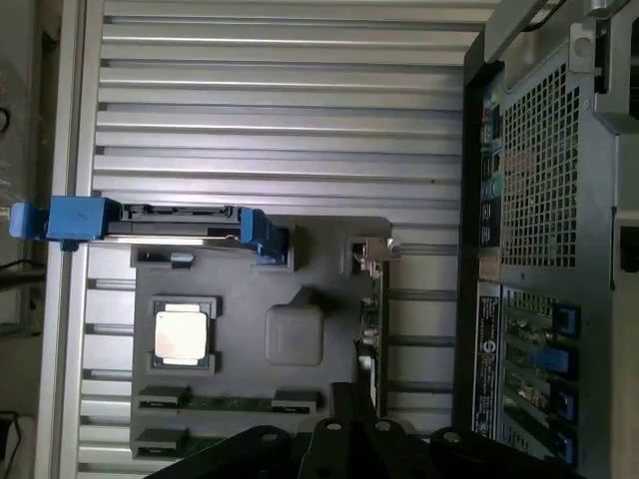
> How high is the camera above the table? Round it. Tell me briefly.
It's 35 centimeters up.
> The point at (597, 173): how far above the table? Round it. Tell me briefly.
Its height is 16 centimeters.
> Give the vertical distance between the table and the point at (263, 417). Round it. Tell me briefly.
Its height is 3 centimeters.
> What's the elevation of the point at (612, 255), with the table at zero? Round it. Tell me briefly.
Its height is 17 centimeters.
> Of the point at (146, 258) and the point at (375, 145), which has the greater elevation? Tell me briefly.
It's the point at (146, 258).
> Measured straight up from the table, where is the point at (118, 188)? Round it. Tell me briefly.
Its height is 0 centimeters.
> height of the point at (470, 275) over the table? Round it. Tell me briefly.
It's 2 centimeters up.
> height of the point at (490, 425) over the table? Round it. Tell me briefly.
It's 2 centimeters up.
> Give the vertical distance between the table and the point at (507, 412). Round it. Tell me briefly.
Its height is 3 centimeters.
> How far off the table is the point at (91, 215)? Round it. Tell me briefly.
It's 16 centimeters up.
